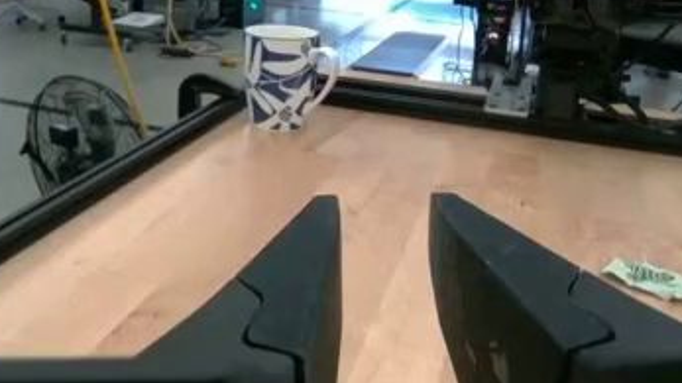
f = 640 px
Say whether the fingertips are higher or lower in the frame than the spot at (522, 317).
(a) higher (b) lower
a
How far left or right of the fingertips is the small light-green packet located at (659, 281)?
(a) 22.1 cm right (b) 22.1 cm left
a
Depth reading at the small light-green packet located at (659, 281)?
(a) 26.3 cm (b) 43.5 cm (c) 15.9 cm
b
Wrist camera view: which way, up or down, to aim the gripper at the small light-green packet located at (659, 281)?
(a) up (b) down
b
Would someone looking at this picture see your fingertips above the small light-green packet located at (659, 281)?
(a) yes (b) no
a
